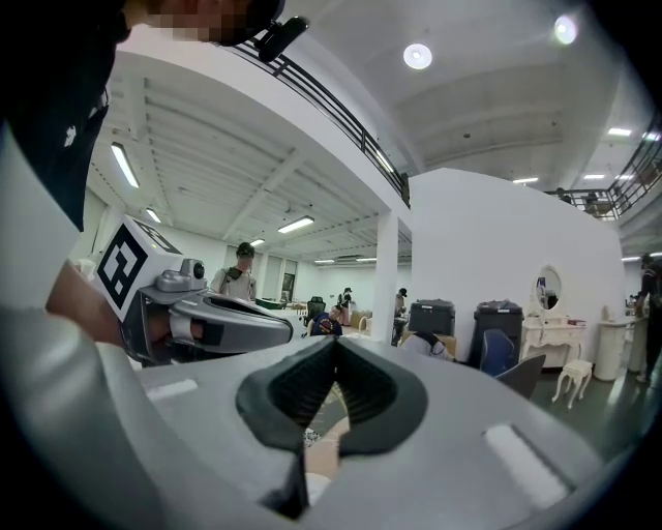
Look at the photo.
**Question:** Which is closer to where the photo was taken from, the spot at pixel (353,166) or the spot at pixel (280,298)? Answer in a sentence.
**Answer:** The spot at pixel (353,166) is closer to the camera.

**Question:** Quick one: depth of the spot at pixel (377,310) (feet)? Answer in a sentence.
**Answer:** That's 6.6 ft.

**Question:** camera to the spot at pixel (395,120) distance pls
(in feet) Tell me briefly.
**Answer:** Roughly 10.6 ft.

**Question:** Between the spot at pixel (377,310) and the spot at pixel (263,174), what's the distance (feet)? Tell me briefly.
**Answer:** 8.0 ft or so.

